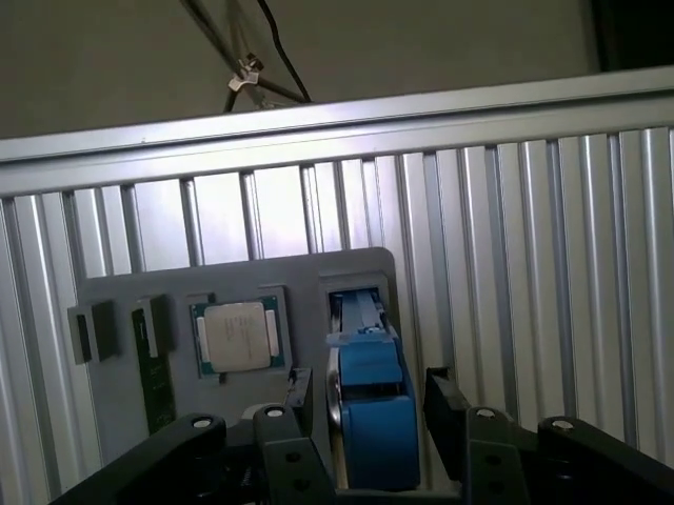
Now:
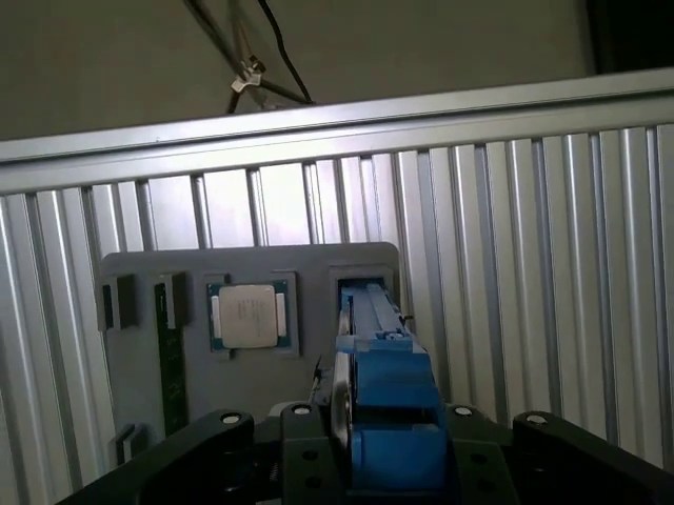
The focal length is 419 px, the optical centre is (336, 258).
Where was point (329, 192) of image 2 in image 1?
[328, 196]
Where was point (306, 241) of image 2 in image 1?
[304, 250]
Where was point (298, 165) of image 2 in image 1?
[295, 168]
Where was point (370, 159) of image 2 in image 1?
[372, 161]
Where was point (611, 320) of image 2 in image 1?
[631, 333]
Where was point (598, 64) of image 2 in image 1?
[603, 61]
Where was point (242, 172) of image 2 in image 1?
[235, 175]
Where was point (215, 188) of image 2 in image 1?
[206, 193]
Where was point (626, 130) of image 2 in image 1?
[647, 131]
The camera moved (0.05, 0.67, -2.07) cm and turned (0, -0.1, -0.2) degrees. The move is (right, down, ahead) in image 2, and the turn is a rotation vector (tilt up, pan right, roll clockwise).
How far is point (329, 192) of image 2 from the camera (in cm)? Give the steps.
Match in image 1: (328, 196)
Lens distortion: small
With the camera's turn undone = (328, 196) rotated by (0, 0.1, 0.2) degrees = (329, 196)
Shift in y = 196 - 192 = 4 px, too small to triangulate
Depth by eye ≈ 30.3 cm
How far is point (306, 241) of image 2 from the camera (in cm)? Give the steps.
Match in image 1: (304, 250)
Lens distortion: small
With the camera's turn undone = (304, 250) rotated by (0, 0.1, 0.2) degrees = (305, 250)
Shift in y = 250 - 241 = 9 px, too small to triangulate
Depth by eye ≈ 30.2 cm
